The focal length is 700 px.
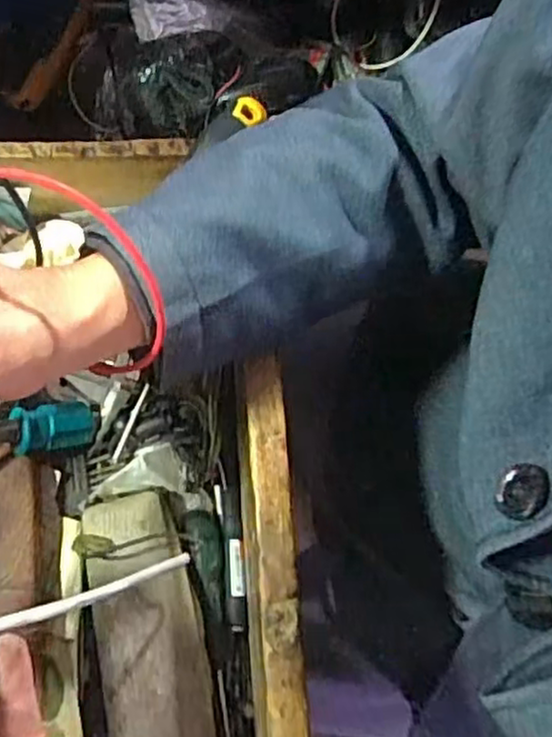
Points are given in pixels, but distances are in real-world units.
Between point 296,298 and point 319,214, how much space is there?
0.05 m

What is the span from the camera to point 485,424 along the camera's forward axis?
0.977 ft

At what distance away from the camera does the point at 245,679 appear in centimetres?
44.0

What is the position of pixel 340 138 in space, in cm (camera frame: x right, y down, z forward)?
(3.5, -12.3, 36.3)

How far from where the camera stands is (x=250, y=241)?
1.076ft

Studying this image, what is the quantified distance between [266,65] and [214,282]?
0.45m

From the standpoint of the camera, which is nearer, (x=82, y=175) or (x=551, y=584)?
(x=551, y=584)

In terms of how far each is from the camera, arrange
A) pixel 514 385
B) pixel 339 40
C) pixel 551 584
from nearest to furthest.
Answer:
pixel 514 385, pixel 551 584, pixel 339 40

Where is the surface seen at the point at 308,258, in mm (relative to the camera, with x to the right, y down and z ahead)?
(16, -55, 345)

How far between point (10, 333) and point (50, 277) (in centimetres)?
3.9

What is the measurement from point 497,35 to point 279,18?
1.413 ft

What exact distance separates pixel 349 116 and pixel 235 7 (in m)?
0.39

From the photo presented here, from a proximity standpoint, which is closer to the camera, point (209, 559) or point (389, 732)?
point (209, 559)

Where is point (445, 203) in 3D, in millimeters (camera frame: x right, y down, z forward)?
(90, -90, 377)

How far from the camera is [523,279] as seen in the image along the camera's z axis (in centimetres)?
27.8

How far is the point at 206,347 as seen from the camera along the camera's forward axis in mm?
340

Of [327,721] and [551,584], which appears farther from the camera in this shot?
[327,721]

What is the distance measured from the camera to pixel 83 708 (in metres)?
0.44

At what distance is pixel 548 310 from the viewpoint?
0.889 feet

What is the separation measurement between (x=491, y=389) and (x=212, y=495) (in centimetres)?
23.0

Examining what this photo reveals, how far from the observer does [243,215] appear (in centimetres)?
32.5

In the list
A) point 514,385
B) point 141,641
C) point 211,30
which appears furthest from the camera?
point 211,30

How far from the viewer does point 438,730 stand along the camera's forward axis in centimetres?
53.6
